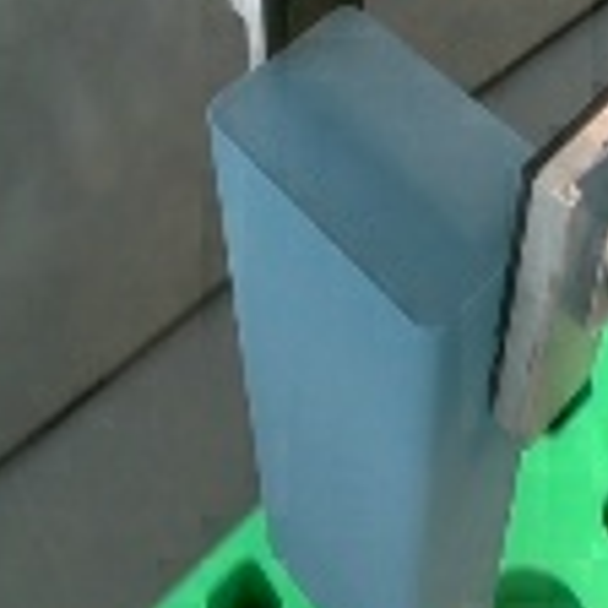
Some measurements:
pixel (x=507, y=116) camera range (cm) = 54.5
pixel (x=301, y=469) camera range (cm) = 18.0
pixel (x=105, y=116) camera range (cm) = 47.3
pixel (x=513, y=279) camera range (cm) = 12.4
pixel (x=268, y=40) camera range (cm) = 15.5
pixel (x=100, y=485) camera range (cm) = 44.6
